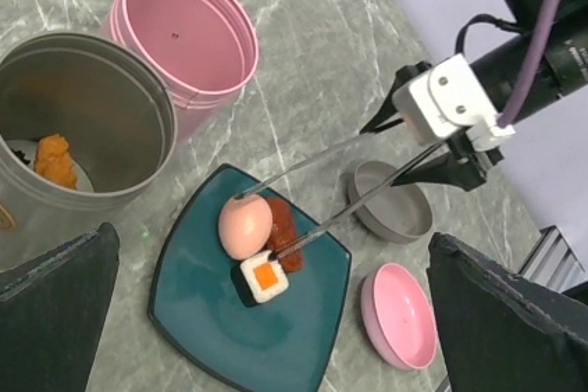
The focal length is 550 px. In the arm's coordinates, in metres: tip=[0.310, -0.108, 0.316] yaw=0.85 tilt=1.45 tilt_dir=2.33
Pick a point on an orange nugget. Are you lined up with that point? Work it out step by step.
Orange nugget: at (54, 167)
Spot straight below the gripper: (27, 390)
Error right in the picture ≈ -0.028 m (as if seen from straight overhead; perspective puts the point's pixel right of the landing spot)
Error up in the picture ≈ 0.141 m
Picture right, in the arm's axes = (cos(yaw), sin(yaw)) = (cos(0.85), sin(0.85)) = (0.660, 0.751)
Picture up, in the arm's axes = (-sin(yaw), cos(yaw)) = (-0.751, 0.660)
Move = error right × picture right + error up × picture up = -0.028 × (0.660, 0.751) + 0.141 × (-0.751, 0.660) = (-0.124, 0.072) m
Target = tip + move = (0.310, -0.108) + (-0.124, 0.072) = (0.186, -0.036) m
Length of the move = √((-0.124)² + 0.072²) = 0.143 m
Lined up (within 0.02 m)? 0.143 ≥ 0.02, so no
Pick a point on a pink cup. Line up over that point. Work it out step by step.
Pink cup: at (175, 15)
Spot straight below the gripper: (27, 390)
Error right in the picture ≈ 0.022 m
Error up in the picture ≈ 0.272 m
Picture right, in the arm's axes = (cos(yaw), sin(yaw)) = (cos(0.85), sin(0.85)) = (0.660, 0.751)
Picture up, in the arm's axes = (-sin(yaw), cos(yaw)) = (-0.751, 0.660)
Move = error right × picture right + error up × picture up = 0.022 × (0.660, 0.751) + 0.272 × (-0.751, 0.660) = (-0.190, 0.196) m
Target = tip + move = (0.310, -0.108) + (-0.190, 0.196) = (0.120, 0.088) m
Length of the move = √((-0.190)² + 0.196²) = 0.273 m
Lined up before the move (within 0.02 m)? 0.273 ≥ 0.02, so no
